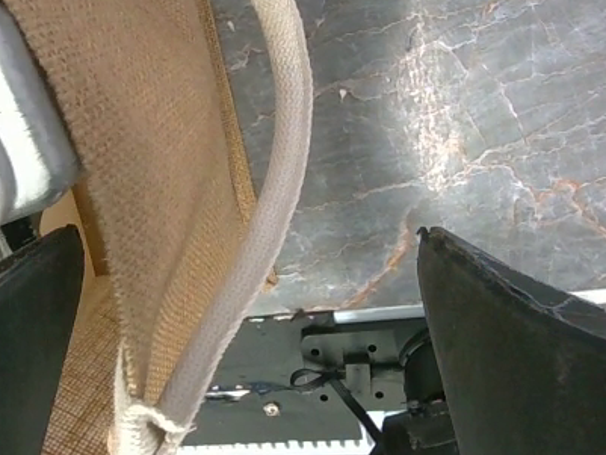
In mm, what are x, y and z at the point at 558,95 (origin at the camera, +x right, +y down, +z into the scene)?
(147, -76, 347)

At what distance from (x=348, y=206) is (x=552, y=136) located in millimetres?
128

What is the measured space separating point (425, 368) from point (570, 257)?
11.5cm

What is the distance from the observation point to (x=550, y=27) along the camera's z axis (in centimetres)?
33.2

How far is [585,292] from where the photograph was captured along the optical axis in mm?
397

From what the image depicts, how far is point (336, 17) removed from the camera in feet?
1.109

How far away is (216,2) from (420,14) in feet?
0.391

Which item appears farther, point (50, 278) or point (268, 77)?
point (268, 77)

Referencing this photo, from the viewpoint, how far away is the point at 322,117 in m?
0.363

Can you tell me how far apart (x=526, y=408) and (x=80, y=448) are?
0.196 meters

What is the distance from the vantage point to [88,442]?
0.238 meters

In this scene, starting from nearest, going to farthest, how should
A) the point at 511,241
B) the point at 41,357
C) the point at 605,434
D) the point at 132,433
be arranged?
the point at 605,434 → the point at 41,357 → the point at 132,433 → the point at 511,241

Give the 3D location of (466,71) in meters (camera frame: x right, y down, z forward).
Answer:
(0.095, -0.091, 0.345)

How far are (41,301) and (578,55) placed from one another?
12.66 inches

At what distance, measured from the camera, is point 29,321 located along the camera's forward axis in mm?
112

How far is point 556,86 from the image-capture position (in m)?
0.345

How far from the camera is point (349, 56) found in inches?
13.66

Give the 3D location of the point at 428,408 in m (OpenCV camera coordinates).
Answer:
(0.073, 0.106, 0.363)

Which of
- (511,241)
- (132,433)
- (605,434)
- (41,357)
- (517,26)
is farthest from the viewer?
(511,241)

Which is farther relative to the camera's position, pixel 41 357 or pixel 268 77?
pixel 268 77

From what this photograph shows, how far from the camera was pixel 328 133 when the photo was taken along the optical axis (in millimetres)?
368

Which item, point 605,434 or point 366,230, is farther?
point 366,230
